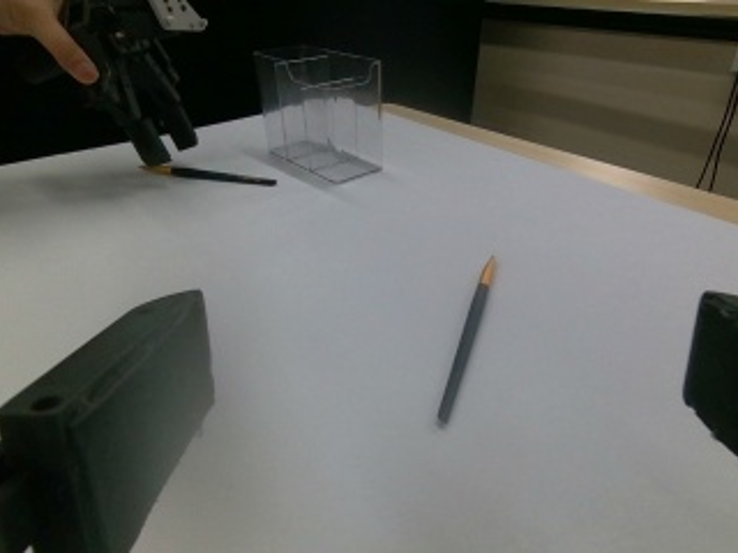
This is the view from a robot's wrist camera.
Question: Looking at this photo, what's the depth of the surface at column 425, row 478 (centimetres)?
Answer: 20.2 cm.

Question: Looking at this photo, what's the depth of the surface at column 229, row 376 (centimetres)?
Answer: 25.9 cm.

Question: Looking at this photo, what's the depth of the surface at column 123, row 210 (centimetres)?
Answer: 43.5 cm.

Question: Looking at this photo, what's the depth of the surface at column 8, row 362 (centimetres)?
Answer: 27.7 cm.

